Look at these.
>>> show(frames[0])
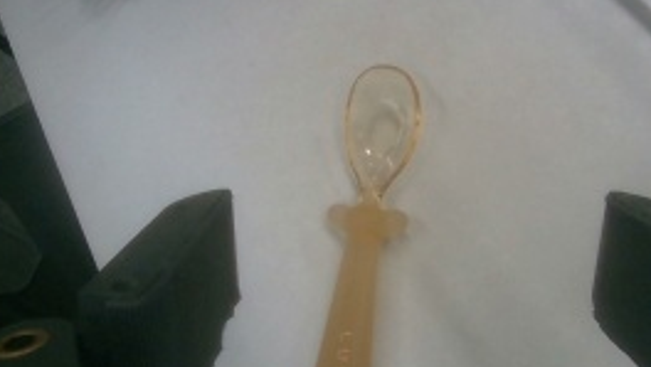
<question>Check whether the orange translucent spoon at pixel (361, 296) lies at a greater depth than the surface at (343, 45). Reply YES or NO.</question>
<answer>NO</answer>
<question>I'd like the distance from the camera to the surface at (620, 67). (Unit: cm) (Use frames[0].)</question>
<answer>19.0 cm</answer>
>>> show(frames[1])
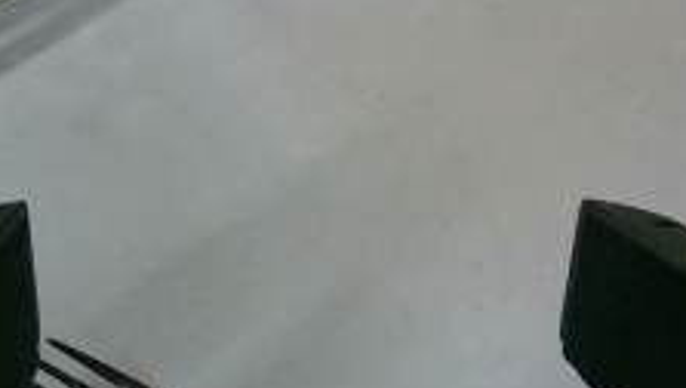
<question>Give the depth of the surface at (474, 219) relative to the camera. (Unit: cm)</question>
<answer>19.4 cm</answer>
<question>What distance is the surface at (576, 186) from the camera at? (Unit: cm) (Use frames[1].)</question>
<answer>20.2 cm</answer>
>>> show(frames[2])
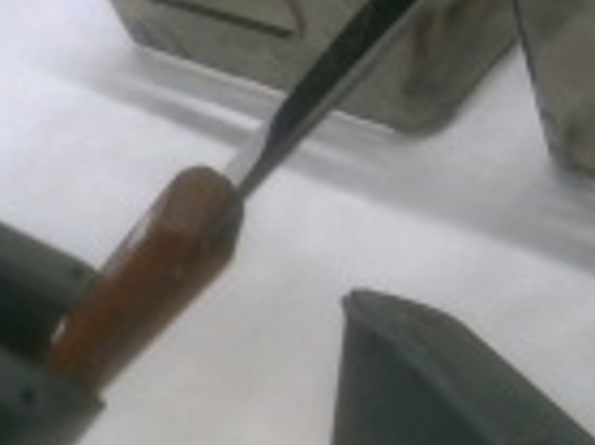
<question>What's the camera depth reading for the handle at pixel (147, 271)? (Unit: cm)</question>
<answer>12.7 cm</answer>
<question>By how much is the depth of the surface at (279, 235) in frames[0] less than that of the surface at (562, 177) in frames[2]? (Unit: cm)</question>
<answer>6.8 cm</answer>
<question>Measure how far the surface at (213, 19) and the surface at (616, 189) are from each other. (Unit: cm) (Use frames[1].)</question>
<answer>12.9 cm</answer>
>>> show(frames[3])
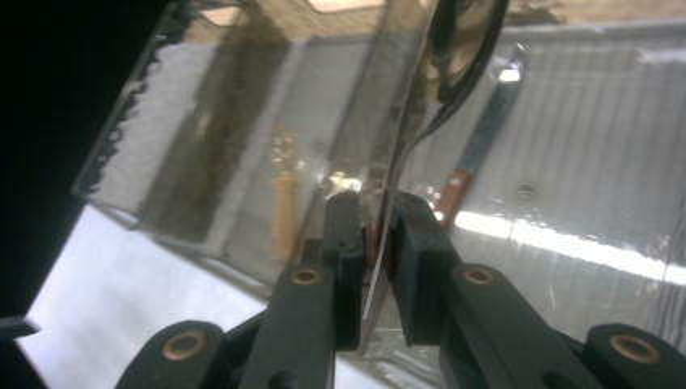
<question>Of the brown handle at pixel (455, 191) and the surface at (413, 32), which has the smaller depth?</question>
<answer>the brown handle at pixel (455, 191)</answer>
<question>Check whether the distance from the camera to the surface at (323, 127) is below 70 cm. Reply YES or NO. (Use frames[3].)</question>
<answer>YES</answer>
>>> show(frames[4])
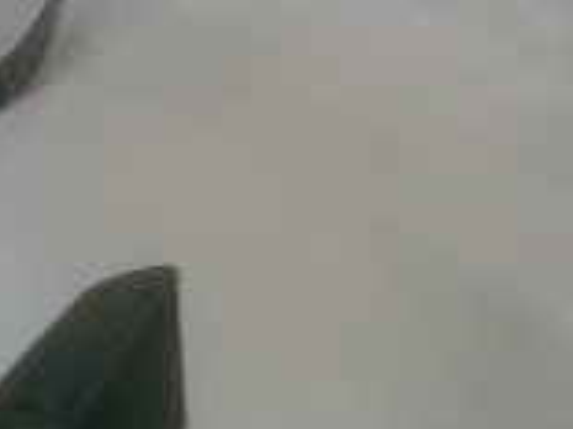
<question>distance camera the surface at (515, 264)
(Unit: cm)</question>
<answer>18.8 cm</answer>
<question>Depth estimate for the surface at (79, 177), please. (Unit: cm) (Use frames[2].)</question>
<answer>33.6 cm</answer>
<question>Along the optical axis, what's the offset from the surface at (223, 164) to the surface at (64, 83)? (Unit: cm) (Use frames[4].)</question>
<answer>4.6 cm</answer>
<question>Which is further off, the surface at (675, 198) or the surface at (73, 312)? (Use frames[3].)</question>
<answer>the surface at (73, 312)</answer>
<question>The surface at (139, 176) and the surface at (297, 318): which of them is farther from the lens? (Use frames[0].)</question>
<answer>the surface at (139, 176)</answer>
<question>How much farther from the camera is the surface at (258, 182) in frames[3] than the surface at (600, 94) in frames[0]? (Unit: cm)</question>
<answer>17.4 cm</answer>
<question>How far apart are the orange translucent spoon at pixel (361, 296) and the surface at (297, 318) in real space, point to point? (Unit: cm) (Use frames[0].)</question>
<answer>2.7 cm</answer>
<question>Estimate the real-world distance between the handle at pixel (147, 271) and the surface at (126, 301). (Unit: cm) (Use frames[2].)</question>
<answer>0.7 cm</answer>
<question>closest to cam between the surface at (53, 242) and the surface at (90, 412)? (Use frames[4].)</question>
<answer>the surface at (90, 412)</answer>
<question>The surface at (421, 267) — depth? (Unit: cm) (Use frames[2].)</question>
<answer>25.8 cm</answer>
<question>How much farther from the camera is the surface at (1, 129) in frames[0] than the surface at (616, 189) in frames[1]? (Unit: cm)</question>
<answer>20.0 cm</answer>
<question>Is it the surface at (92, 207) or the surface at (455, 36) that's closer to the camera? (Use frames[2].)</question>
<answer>the surface at (455, 36)</answer>
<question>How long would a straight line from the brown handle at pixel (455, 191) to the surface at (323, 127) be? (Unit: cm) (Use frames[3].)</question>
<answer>14.6 cm</answer>
